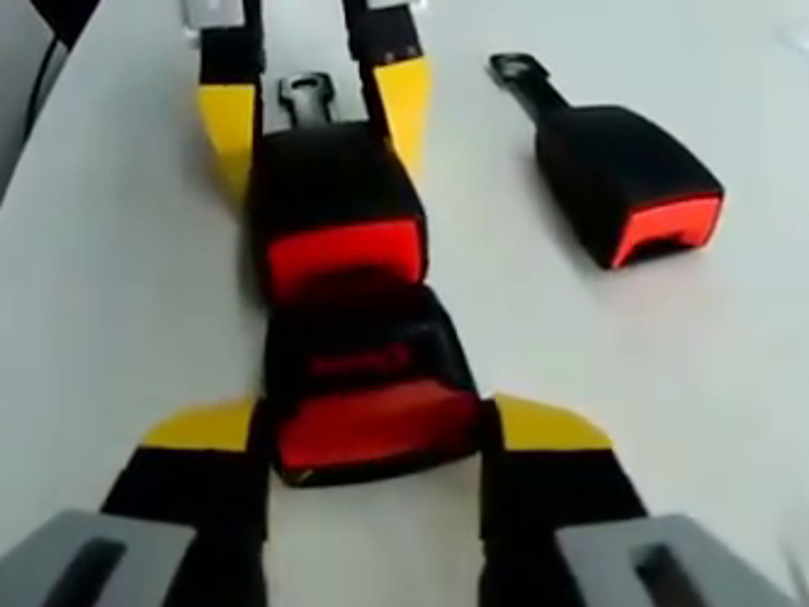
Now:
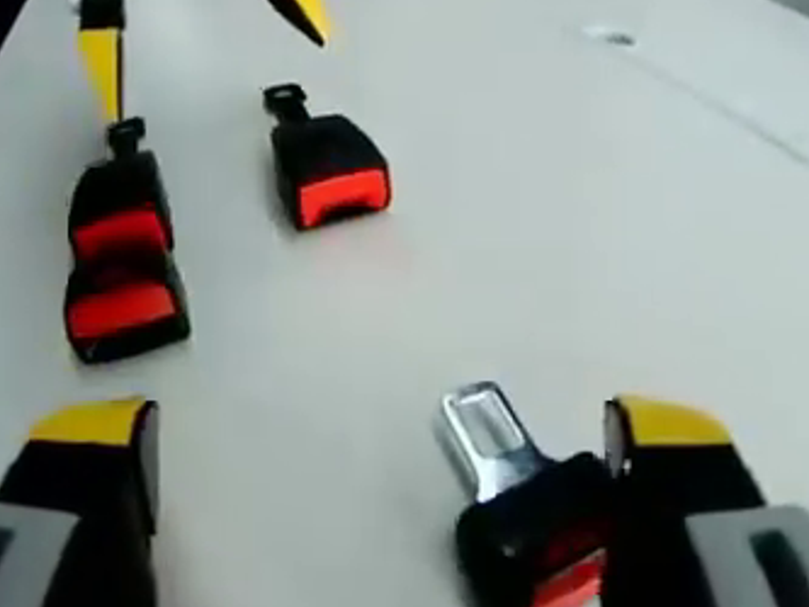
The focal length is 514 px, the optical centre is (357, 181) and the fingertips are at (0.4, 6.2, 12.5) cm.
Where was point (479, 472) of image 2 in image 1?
out of view
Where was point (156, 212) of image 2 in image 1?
[415, 226]
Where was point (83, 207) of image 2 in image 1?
[274, 203]
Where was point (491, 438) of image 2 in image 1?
out of view
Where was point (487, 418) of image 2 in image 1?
out of view
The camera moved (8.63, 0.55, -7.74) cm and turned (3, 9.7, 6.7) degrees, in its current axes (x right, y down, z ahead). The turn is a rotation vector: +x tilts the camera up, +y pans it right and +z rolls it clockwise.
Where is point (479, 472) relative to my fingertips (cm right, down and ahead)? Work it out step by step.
Match in image 1: out of view, so can't triangulate
Depth ≈ 13.9 cm
Right of the camera ≈ 3.8 cm
Down from the camera ≈ 9.1 cm
From the fingertips = (right, down, depth) - fingertips = (3.8, 9.1, 13.9) - (0.4, 6.2, 12.5) = (3.4, 2.9, 1.4) cm
Between the fingers? no
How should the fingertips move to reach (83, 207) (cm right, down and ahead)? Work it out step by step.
Match in image 1: (274, 203)
Lens distortion: too large to triangulate
Depth ≈ 21.7 cm
Right of the camera ≈ -12.9 cm
Down from the camera ≈ 1.2 cm
From the fingertips = (right, down, depth) - fingertips = (-12.9, 1.2, 21.7) - (0.4, 6.2, 12.5) = (-13.3, -5.0, 9.2) cm
Between the fingers? no
